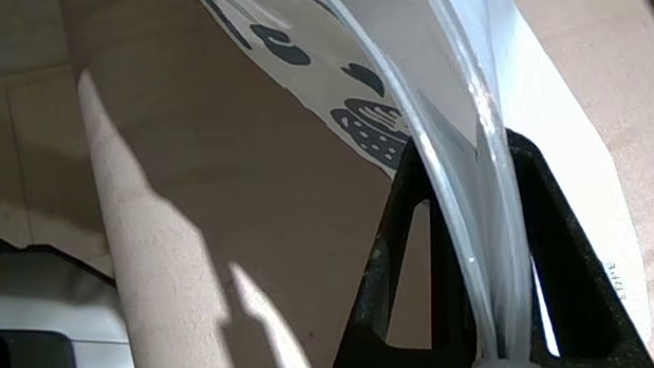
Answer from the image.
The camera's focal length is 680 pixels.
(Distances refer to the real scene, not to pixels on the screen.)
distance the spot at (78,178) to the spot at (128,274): 843 mm
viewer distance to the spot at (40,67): 1057 mm
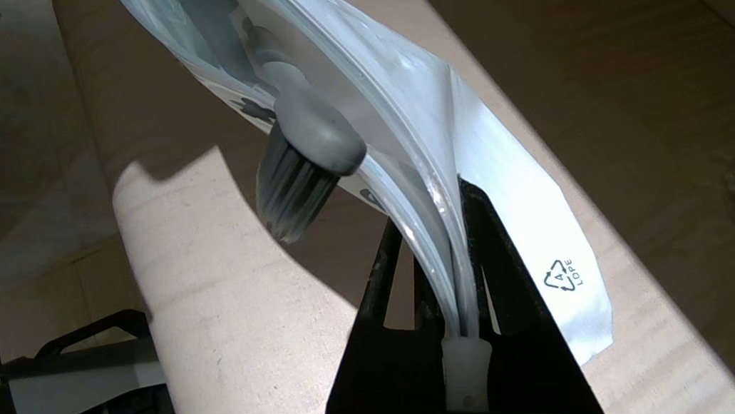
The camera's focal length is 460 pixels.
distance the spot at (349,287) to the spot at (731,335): 163 mm
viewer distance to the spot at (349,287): 202 mm
